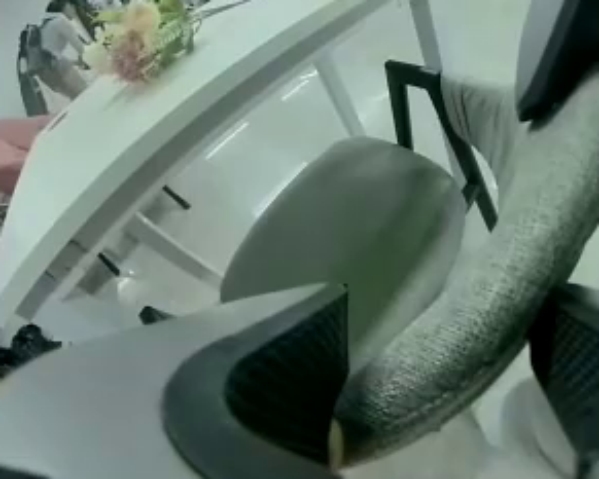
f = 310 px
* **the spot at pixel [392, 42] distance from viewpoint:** 5.4 feet
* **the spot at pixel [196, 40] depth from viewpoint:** 1.5 feet
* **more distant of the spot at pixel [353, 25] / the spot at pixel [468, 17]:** the spot at pixel [468, 17]
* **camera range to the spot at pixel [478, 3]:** 4.8 feet
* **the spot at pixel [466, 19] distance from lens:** 4.7 feet
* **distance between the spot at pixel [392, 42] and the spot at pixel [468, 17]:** 1.8 feet
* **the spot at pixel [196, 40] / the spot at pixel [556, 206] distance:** 1.8 feet
